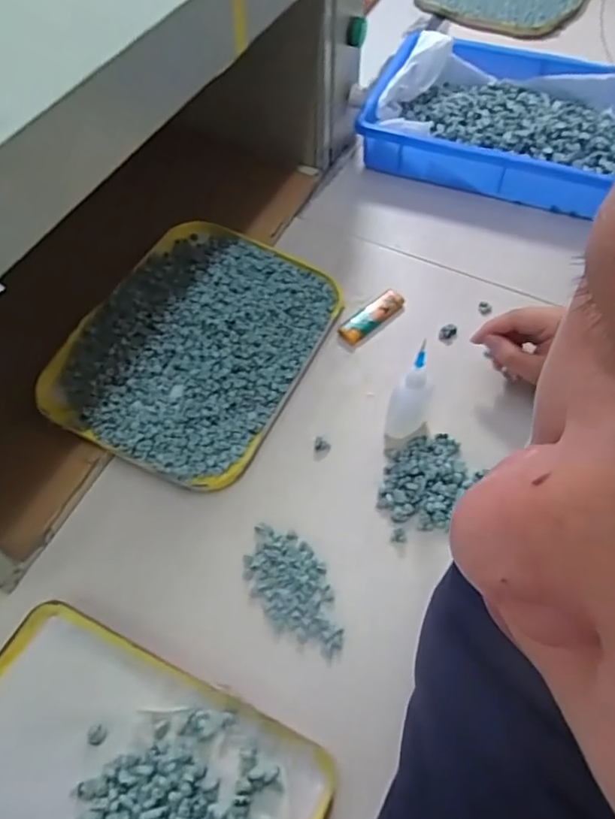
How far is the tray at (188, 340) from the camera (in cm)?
55.9
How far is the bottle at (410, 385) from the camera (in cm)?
49.1
